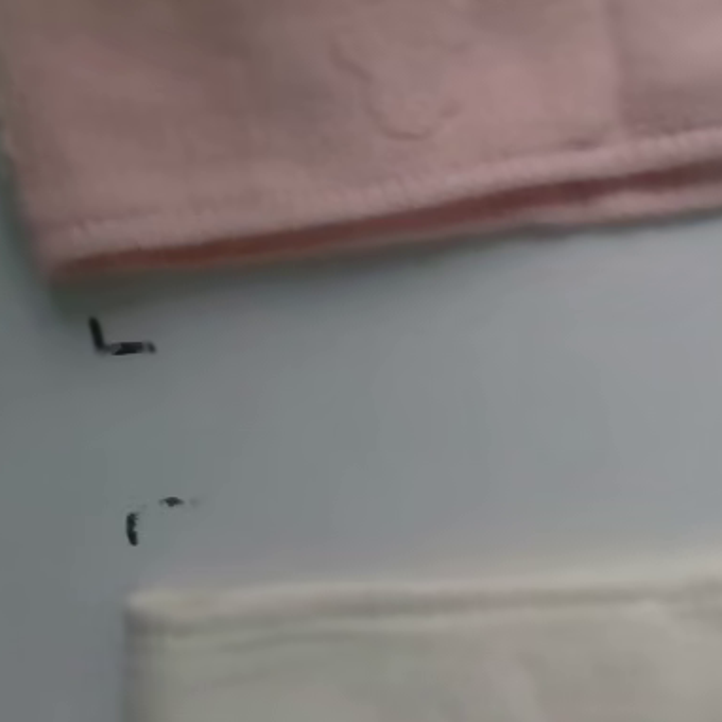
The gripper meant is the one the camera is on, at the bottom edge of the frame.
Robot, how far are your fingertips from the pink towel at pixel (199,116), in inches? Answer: roughly 5.0 inches
